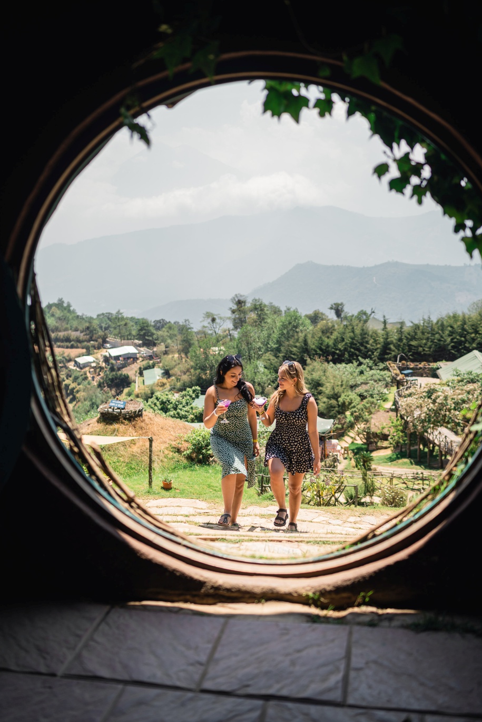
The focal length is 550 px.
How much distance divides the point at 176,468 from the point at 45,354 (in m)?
10.7

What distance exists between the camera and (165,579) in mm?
2068

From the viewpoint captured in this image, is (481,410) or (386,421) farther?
(386,421)

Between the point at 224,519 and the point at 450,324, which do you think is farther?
the point at 450,324

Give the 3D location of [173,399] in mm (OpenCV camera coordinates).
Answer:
(-3631, 2050, 29300)

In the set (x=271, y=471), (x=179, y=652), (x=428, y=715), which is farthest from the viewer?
(x=271, y=471)

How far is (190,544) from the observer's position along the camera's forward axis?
2.27 m

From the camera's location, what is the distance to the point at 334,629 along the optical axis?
6.15 ft

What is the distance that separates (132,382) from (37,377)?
6742cm

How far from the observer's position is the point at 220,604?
2.06 meters

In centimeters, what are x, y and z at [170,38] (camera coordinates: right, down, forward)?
(-22, -103, 174)

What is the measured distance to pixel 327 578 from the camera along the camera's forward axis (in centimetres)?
207

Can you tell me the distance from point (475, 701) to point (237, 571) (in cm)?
92

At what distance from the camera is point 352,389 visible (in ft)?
136

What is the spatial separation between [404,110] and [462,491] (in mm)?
1330

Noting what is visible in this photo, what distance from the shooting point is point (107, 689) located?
1612 millimetres

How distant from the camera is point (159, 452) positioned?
1395 cm

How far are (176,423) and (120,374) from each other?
5265 cm

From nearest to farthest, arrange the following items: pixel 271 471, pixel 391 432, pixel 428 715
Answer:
pixel 428 715, pixel 271 471, pixel 391 432

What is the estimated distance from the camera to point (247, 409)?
383 centimetres

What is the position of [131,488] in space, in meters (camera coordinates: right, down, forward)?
(-1.76, 2.05, 8.83)

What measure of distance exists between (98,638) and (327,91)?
2239mm

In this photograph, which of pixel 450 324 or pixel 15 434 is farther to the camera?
pixel 450 324
